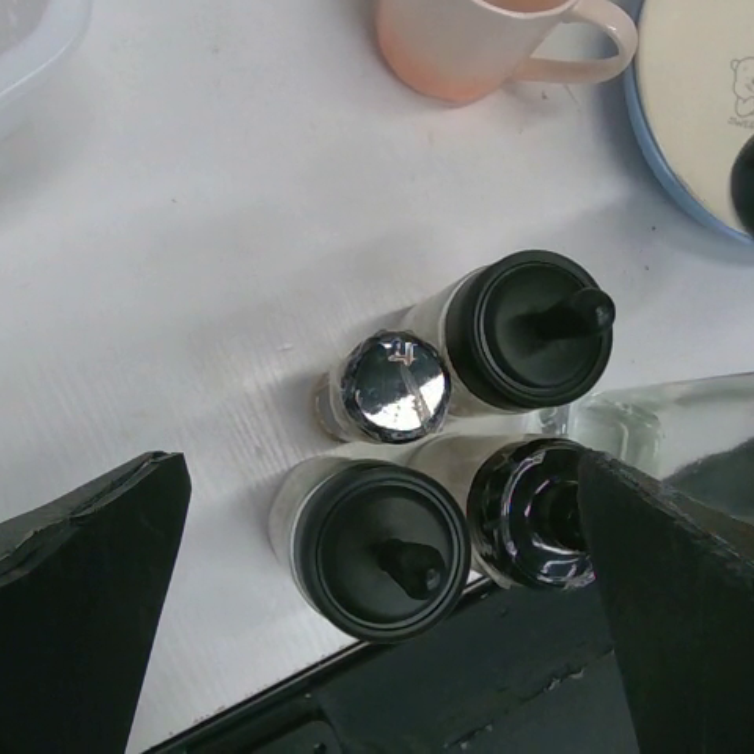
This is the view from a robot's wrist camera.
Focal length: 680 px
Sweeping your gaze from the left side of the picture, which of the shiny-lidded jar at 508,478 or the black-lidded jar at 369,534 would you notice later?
the shiny-lidded jar

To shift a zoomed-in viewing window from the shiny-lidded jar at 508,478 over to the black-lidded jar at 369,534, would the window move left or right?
left

